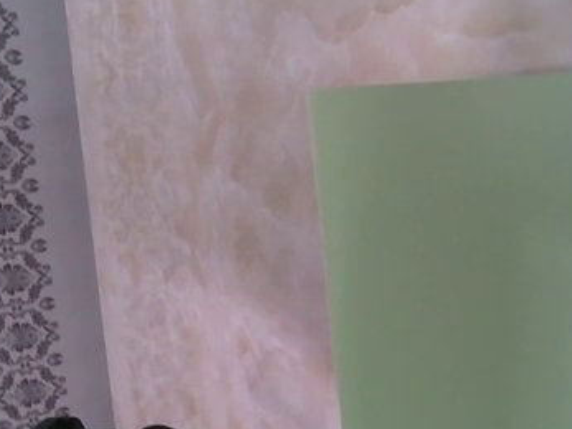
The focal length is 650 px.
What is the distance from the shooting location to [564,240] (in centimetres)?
13.0

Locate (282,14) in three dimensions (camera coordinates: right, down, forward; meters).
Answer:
(0.000, -0.069, 0.235)

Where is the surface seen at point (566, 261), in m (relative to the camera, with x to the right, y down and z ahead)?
(0.059, 0.010, 0.130)

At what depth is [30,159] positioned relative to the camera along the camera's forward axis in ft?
2.14

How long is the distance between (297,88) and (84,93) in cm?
38.2

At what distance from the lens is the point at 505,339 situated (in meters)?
0.15

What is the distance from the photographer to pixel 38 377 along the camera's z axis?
668 millimetres

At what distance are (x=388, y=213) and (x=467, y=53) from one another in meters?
0.05

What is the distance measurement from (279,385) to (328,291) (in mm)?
68

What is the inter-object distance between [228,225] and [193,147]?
5.3 cm

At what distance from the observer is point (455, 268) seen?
0.530 ft

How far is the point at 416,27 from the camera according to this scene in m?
0.17

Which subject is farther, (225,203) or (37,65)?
(37,65)

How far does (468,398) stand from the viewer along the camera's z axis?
0.16 m

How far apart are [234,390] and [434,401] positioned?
0.536 ft

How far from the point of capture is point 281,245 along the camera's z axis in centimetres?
25.6

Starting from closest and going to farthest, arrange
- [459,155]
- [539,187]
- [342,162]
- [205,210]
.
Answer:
[539,187]
[459,155]
[342,162]
[205,210]

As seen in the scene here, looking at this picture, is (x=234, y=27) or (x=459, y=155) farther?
(x=234, y=27)

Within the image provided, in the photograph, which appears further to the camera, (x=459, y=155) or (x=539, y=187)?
(x=459, y=155)

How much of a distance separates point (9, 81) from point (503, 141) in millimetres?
591

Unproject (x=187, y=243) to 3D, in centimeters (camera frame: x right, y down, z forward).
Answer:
(-5.3, 1.6, 36.3)

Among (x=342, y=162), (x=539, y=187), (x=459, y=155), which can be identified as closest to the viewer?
(x=539, y=187)

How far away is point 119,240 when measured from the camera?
517mm
